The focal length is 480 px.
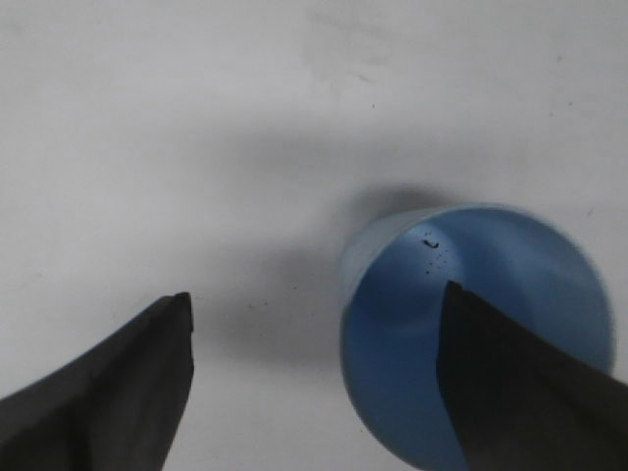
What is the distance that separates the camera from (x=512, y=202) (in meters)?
0.213

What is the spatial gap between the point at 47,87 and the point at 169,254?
0.270ft

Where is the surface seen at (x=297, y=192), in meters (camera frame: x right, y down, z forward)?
(-0.007, -0.009, 0.205)

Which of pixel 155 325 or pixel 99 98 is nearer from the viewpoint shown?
pixel 155 325

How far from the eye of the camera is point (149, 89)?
0.198 meters

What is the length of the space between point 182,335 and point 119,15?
0.147m

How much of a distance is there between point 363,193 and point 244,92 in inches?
2.59

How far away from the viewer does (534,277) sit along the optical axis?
0.170 meters

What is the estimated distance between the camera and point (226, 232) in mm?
204

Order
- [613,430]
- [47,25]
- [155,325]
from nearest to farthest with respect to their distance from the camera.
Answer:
[613,430]
[155,325]
[47,25]

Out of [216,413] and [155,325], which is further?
[216,413]

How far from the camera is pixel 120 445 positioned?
0.254 ft

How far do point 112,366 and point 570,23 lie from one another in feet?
0.731

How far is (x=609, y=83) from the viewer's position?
21.4 centimetres

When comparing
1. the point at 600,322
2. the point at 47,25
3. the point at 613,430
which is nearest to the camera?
the point at 613,430

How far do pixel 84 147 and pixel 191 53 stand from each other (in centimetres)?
5.8

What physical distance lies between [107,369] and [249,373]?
0.450ft

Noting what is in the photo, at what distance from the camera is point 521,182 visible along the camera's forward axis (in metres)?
0.213

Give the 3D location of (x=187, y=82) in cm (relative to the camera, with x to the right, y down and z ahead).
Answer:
(-5.2, -5.4, 19.9)

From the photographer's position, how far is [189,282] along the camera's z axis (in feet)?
0.670

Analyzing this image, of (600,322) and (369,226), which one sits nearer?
(600,322)

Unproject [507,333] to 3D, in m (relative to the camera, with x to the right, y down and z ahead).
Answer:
(0.037, 0.023, 0.094)

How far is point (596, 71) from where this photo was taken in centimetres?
21.3
